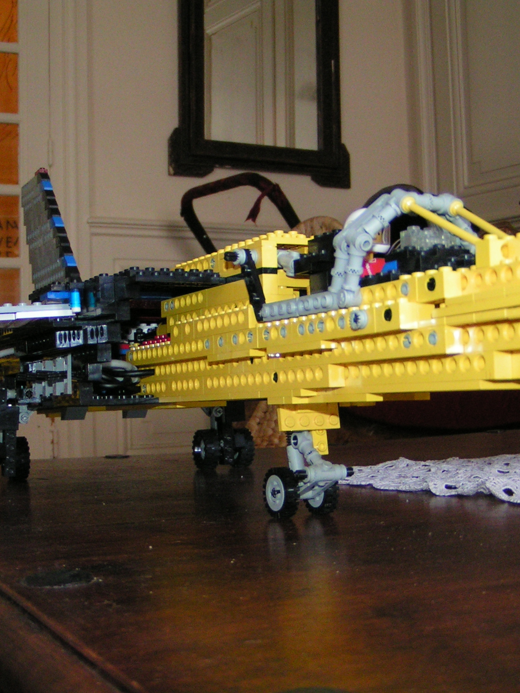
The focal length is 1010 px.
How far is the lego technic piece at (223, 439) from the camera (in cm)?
77.0
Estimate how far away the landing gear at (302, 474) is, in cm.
48.6
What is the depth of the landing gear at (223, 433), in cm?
77.0
